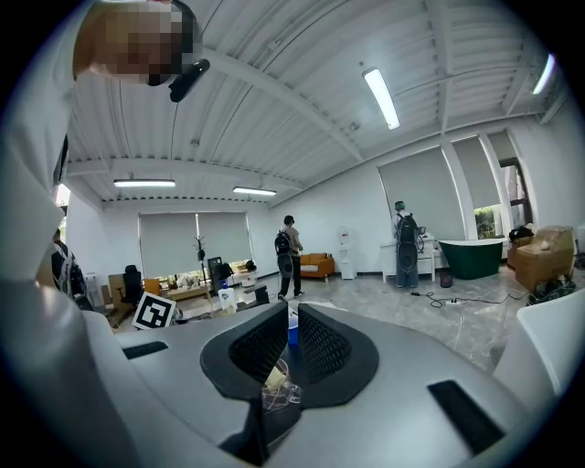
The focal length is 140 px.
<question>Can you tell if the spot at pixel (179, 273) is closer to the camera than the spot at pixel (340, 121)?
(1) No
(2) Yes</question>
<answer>1</answer>
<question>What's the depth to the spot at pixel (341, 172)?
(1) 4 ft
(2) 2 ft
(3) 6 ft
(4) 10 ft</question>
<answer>4</answer>
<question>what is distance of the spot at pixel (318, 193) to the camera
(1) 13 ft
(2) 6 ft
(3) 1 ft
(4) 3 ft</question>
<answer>1</answer>
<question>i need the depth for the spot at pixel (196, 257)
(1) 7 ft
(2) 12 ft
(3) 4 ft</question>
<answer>2</answer>
